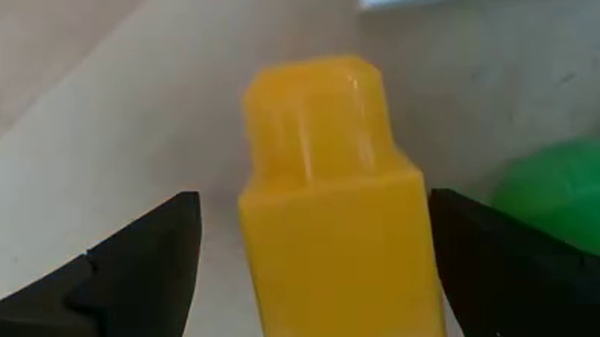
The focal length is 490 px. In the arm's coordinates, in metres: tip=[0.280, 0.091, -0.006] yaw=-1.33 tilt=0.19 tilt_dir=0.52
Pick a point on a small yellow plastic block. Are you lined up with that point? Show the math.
Small yellow plastic block: at (333, 199)
Going straight down, the gripper lands at: (310, 206)
Error right in the picture ≈ 0.003 m
Error up in the picture ≈ 0.012 m
Picture right, in the arm's axes = (cos(yaw), sin(yaw)) = (cos(-1.33), sin(-1.33)) = (0.238, -0.971)
Picture up, in the arm's axes = (-sin(yaw), cos(yaw)) = (0.971, 0.238)
Move = error right × picture right + error up × picture up = 0.003 × (0.238, -0.971) + 0.012 × (0.971, 0.238) = (0.012, 0.000) m
Target = tip + move = (0.280, 0.091) + (0.012, 0.000) = (0.292, 0.091) m
Length of the move = √(0.012² + 0.000²) = 0.012 m
Lined up (within 0.02 m)? 0.012 < 0.02, so yes
